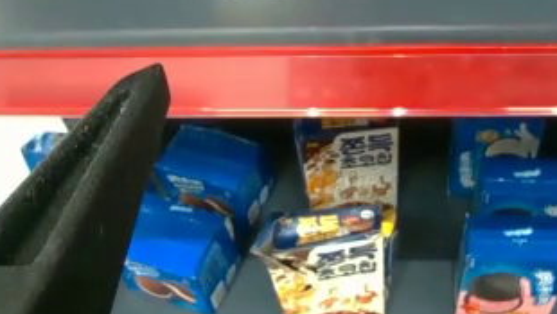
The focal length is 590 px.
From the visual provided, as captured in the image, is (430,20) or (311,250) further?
(311,250)

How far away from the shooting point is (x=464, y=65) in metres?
0.31

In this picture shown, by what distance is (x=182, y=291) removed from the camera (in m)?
0.68

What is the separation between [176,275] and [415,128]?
0.38 meters

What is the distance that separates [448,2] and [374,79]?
64 mm

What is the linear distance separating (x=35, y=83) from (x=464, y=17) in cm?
25.2

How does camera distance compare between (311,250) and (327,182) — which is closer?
(311,250)

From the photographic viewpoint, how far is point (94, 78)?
0.35 m

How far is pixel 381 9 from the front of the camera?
325mm

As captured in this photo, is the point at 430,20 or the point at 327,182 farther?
the point at 327,182

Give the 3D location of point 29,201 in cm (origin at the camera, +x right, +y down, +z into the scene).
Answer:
(-3.6, 0.6, 9.2)

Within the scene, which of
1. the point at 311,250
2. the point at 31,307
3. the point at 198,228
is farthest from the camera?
the point at 198,228

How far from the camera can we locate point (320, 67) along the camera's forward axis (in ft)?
1.05

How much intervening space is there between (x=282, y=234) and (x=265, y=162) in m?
0.17

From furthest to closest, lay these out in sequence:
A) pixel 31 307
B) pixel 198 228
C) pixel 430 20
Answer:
pixel 198 228 → pixel 430 20 → pixel 31 307

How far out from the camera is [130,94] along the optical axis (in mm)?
115

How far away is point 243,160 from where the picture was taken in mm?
711

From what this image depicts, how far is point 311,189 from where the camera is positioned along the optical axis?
69.2 centimetres

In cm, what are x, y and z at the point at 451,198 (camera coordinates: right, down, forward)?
(22.5, 5.3, 74.6)

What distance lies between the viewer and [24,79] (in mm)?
361

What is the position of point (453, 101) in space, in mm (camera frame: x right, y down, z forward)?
(99, -31, 320)

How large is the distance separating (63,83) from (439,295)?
48.6 centimetres

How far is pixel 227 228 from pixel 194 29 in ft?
1.26
